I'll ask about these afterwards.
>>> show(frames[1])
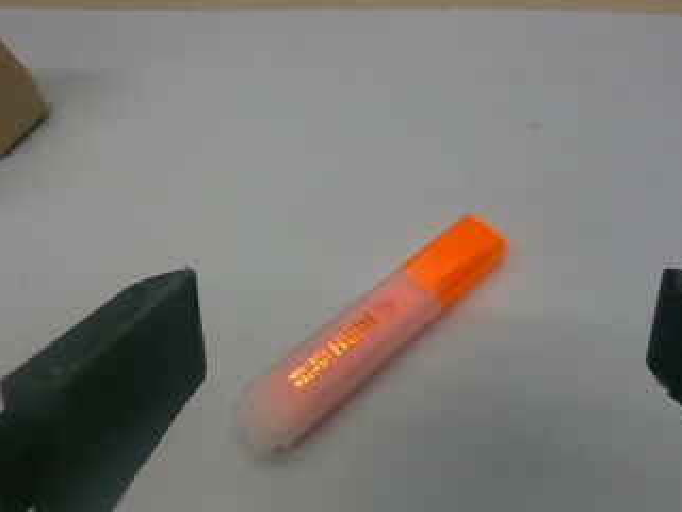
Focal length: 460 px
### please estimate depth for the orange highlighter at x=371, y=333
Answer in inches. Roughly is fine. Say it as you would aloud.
Seven inches.

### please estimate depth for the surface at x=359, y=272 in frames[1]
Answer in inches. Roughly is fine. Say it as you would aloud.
Eight inches.

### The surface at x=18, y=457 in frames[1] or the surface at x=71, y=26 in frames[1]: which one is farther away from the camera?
The surface at x=71, y=26 in frames[1].

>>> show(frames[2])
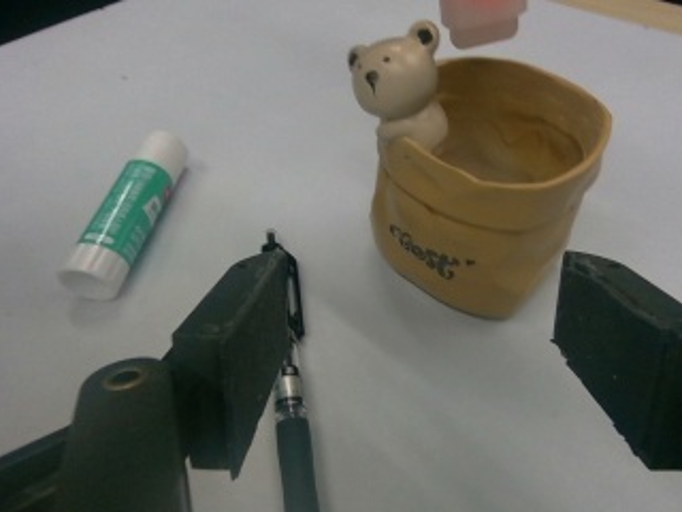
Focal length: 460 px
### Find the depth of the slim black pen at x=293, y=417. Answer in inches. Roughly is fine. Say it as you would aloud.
Six inches.

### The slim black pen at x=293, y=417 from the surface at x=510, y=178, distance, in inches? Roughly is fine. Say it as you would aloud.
Five inches.

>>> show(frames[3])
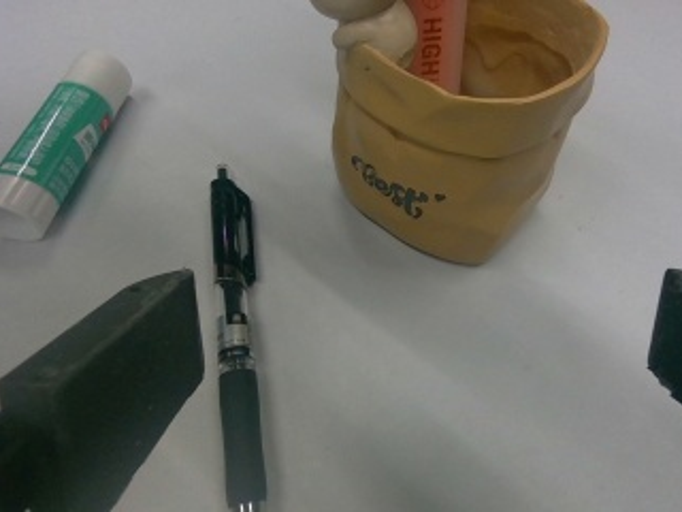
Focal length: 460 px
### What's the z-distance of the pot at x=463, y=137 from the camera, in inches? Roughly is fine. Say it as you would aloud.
Five inches.

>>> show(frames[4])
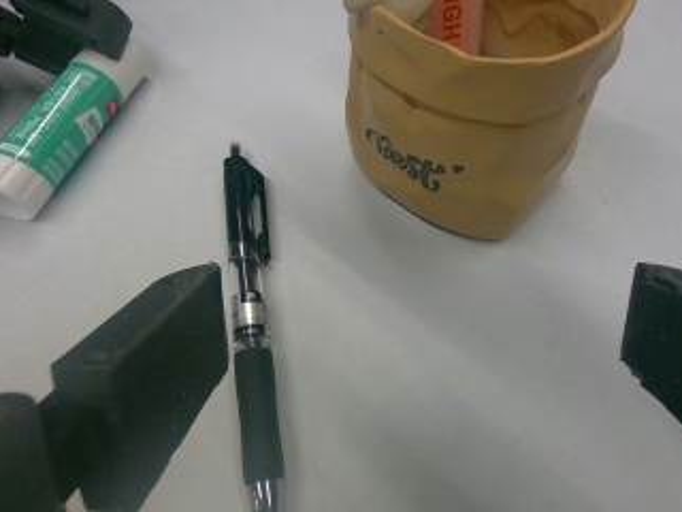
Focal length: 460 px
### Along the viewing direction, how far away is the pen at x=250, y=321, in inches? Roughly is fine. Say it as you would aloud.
Six inches.

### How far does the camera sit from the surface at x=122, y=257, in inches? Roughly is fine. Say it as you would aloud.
Seven inches.

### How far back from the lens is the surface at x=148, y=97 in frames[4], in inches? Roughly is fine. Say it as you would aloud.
Nine inches.

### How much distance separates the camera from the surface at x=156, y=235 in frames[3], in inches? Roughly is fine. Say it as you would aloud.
Eight inches.

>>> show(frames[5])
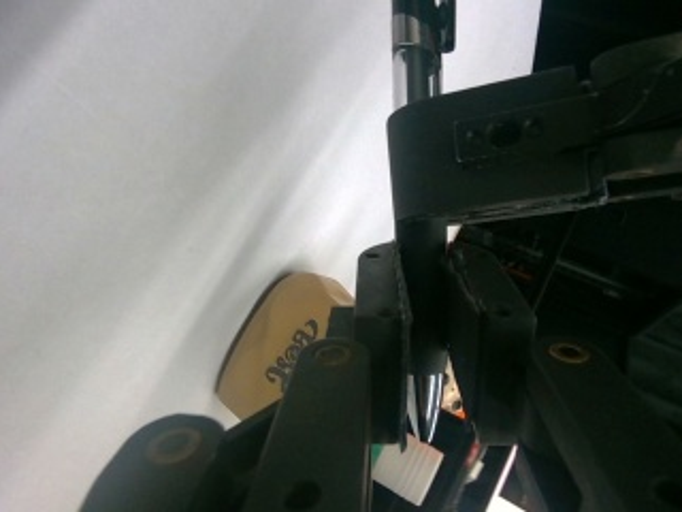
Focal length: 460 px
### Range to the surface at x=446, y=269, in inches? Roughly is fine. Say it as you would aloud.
Three inches.

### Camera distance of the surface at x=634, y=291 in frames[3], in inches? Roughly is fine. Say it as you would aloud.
Six inches.

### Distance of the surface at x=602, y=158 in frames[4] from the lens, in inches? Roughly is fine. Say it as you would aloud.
Seven inches.

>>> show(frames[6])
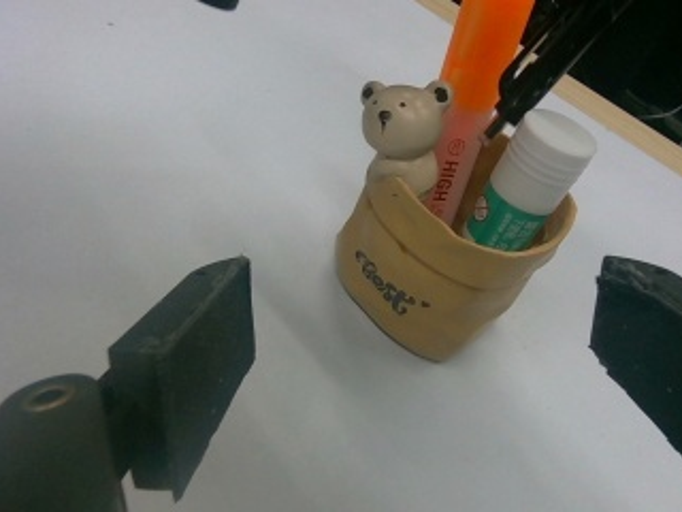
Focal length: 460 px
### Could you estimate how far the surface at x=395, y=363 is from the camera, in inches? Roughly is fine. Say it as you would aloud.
Eight inches.

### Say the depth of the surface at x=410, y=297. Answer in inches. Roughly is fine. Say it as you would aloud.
Seven inches.

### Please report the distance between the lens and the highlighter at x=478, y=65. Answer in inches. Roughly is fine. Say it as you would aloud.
Six inches.

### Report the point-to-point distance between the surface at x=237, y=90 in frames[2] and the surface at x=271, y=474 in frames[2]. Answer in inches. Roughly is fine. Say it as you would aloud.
Ten inches.

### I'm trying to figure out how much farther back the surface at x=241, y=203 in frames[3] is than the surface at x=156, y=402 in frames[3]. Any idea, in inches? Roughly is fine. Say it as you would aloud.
Four inches.

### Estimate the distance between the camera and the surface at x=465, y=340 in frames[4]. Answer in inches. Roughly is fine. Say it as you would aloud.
Six inches.

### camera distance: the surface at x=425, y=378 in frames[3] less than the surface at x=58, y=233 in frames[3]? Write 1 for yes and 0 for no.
1

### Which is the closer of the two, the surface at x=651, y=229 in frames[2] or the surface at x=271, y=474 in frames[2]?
The surface at x=271, y=474 in frames[2].

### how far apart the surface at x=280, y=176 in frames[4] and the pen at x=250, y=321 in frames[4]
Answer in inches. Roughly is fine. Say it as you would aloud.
Three inches.

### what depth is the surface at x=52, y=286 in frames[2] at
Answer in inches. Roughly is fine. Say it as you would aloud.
Nine inches.

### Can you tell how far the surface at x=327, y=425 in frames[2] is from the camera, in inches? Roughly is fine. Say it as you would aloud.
Seven inches.

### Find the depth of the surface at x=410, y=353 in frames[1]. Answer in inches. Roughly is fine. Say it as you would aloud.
Seven inches.

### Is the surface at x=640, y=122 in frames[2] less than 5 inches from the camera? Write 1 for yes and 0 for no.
0

